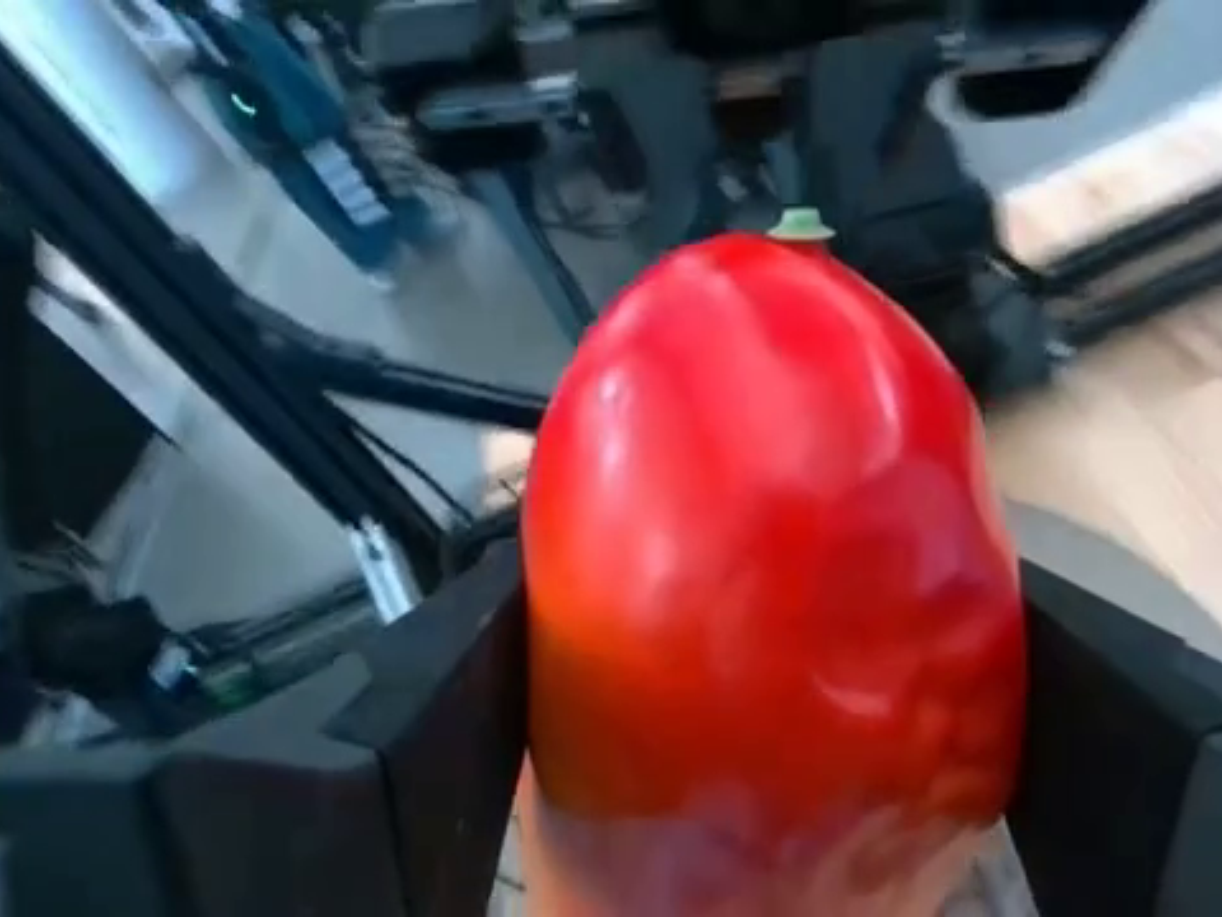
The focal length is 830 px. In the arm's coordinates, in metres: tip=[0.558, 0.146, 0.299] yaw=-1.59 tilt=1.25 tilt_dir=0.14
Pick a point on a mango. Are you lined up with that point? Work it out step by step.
Mango: at (775, 510)
Spot straight below the gripper: (737, 596)
Error right in the picture ≈ 0.014 m
Error up in the picture ≈ -0.016 m (as if seen from straight overhead; perspective puts the point's pixel above the landing spot)
Picture right, in the arm's axes = (cos(yaw), sin(yaw)) = (cos(-1.59), sin(-1.59)) = (-0.019, -1.000)
Picture up, in the arm's axes = (-sin(yaw), cos(yaw)) = (1.000, -0.019)
Move = error right × picture right + error up × picture up = 0.014 × (-0.019, -1.000) + (-0.016) × (1.000, -0.019) = (-0.016, -0.014) m
Goal = tip + move = (0.558, 0.146) + (-0.016, -0.014) = (0.542, 0.132) m
Distance to move = √((-0.016)² + (-0.014)²) = 0.021 m
Lined up (within 0.02 m)? 0.021 ≥ 0.02, so no
